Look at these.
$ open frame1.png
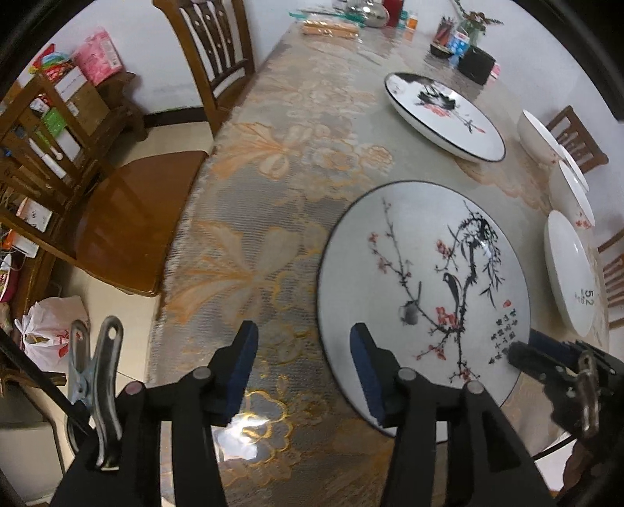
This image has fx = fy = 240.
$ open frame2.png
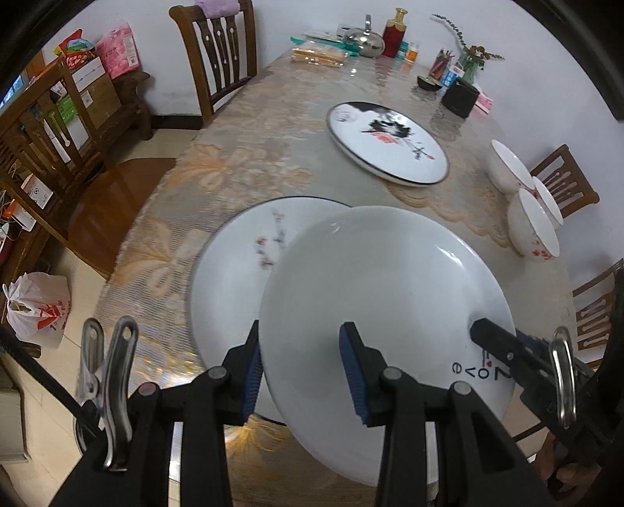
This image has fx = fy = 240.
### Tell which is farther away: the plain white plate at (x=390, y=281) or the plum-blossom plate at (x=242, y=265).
I'd go with the plum-blossom plate.

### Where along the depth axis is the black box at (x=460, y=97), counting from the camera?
Depth: 41.7 centimeters.

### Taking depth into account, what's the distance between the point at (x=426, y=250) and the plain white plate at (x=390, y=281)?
I'd say 3.9 centimeters.

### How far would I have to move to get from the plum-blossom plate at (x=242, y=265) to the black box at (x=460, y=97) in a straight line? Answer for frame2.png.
Roughly 70.0 centimeters.

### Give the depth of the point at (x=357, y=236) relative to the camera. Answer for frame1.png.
It's 14.5 centimeters away.

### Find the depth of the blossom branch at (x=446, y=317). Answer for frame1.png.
It's roughly 14.4 centimeters from the lens.

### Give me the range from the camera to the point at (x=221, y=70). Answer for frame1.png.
It's roughly 66.0 centimeters from the lens.

